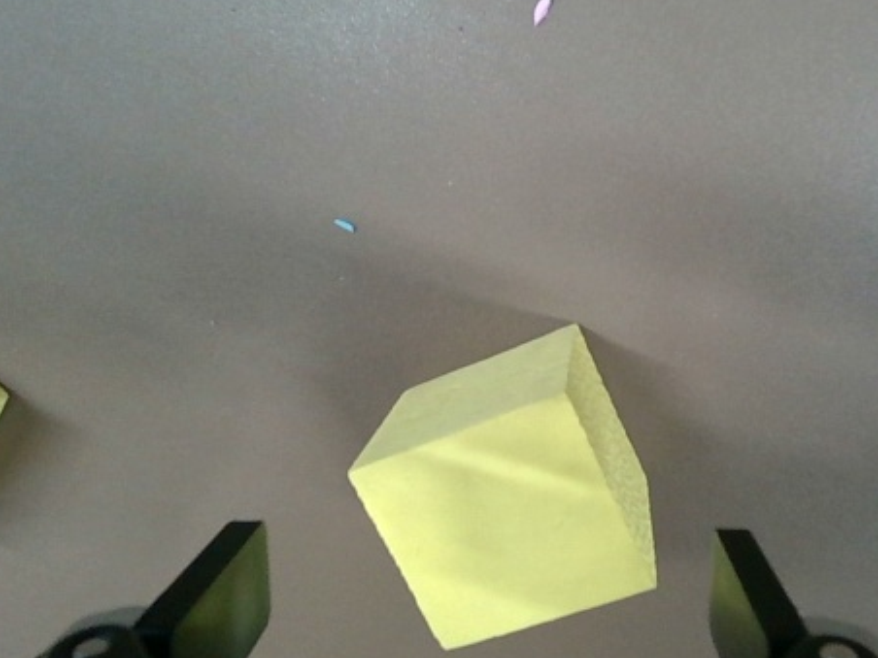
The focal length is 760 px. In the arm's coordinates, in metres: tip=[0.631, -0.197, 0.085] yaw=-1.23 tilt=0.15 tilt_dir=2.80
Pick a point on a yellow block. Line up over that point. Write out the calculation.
Yellow block: at (500, 478)
Spot straight below the gripper: (510, 496)
Offset right in the image ≈ -0.002 m
Offset up in the image ≈ 0.005 m
Image right, in the arm's axes = (cos(yaw), sin(yaw)) = (cos(-1.23), sin(-1.23)) = (0.334, -0.942)
Image up, in the arm's axes = (-sin(yaw), cos(yaw)) = (0.942, 0.334)
Move = offset right * image right + offset up * image up = -0.002 * (0.334, -0.942) + 0.005 * (0.942, 0.334) = (0.004, 0.004) m
Goal = tip + move = (0.631, -0.197) + (0.004, 0.004) = (0.635, -0.193) m
Distance to move = sqrt(0.004^2 + 0.004^2) = 0.006 m
Lined up before moving (within 0.02 m)? 0.006 < 0.02, so yes
